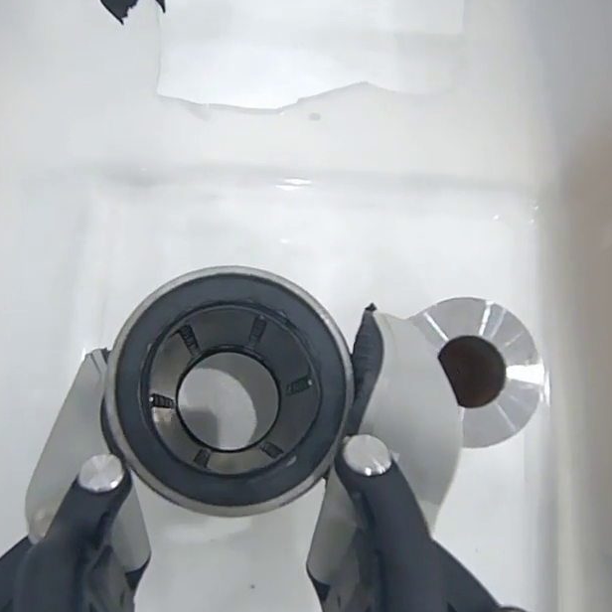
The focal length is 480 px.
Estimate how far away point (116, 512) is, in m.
0.084
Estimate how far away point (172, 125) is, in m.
0.148
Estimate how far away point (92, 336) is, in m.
0.164
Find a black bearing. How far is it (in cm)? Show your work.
Pixel: (227, 295)
Edges: (229, 266), (229, 516)
Size in the image = 516 − 266 = 250 px
Real size ≈ 5.4 cm
Depth = focal length × real size / size in the image = 480 × 5.4 / 250 = 10.4 cm
